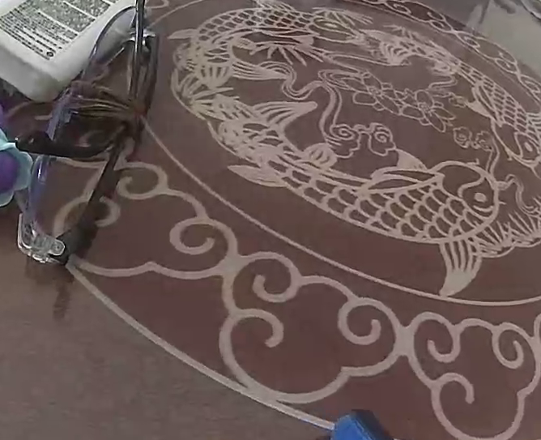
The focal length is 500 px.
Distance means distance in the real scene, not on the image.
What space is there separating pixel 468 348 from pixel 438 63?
194 mm

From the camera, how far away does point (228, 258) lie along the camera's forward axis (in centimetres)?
14.8

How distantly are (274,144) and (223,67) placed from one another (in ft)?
0.182

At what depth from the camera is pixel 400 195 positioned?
0.188m

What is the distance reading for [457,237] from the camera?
181mm

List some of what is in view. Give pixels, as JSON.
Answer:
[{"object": "glasses", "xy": [85, 149]}]

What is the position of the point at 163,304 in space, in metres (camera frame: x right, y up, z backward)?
(-0.029, -0.023, -0.132)

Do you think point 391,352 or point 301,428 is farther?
point 391,352

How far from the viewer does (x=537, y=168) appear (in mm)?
236

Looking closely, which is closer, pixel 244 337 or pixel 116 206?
pixel 244 337

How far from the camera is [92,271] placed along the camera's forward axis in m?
0.133

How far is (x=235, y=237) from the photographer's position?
0.505ft

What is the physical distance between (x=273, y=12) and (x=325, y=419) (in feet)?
0.760

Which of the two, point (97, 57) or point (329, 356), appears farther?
point (97, 57)

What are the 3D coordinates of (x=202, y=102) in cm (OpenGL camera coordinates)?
(-2.6, 4.8, -19.8)

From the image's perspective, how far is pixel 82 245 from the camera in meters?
0.138

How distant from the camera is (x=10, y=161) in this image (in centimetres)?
13.1

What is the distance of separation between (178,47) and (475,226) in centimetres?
15.4
